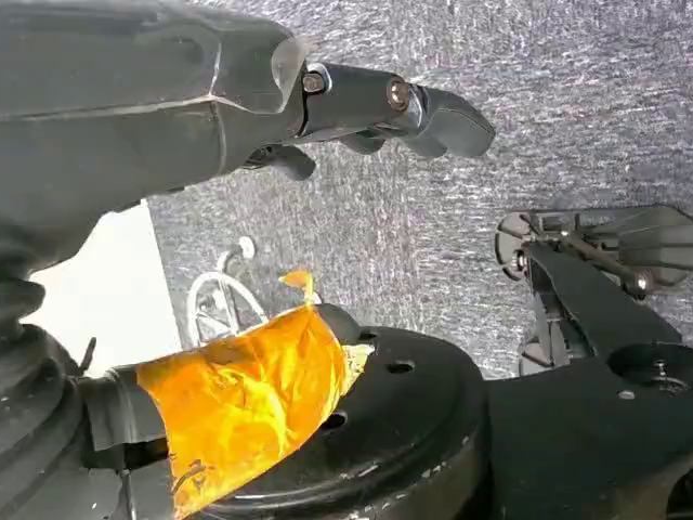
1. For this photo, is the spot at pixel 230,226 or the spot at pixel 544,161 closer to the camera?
spot at pixel 544,161
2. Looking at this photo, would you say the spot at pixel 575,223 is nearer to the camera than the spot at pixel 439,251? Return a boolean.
true
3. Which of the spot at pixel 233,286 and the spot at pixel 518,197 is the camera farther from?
spot at pixel 233,286
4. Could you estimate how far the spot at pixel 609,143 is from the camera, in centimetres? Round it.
38
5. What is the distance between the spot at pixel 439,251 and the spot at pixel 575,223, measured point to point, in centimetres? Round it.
16
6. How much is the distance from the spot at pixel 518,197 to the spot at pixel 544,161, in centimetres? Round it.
4
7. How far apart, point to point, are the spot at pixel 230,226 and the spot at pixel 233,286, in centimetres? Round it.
10
